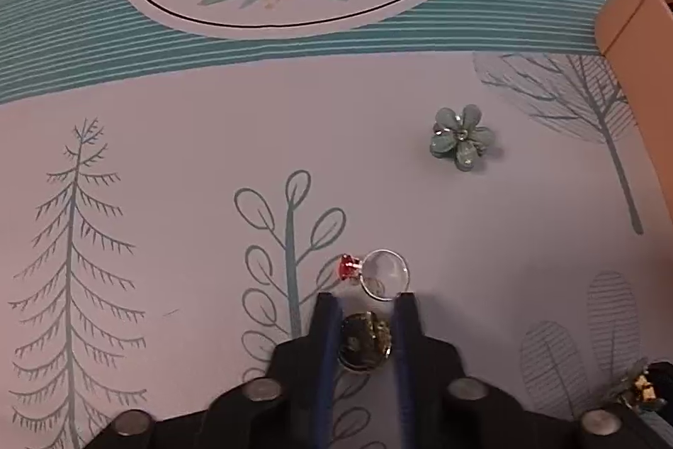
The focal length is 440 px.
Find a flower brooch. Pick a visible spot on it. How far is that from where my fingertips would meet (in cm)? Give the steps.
Where the fingertips would meet: at (366, 299), depth ~ 13.1 cm
Flower brooch: at (462, 139), depth ~ 14.4 cm
Ahead = object depth - fingertip depth = 14.4 - 13.1 = 1.3 cm
Right of the fingertips ~ 3.3 cm
Down from the fingertips ~ -5.1 cm
Total distance = sqrt(ahead**2 + right**2 + down**2) = sqrt(1.3**2 + 3.3**2 + (-5.1)**2) = 6.2 cm
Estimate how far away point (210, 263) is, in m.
0.135
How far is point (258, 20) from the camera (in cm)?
17.3
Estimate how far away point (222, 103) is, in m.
0.157
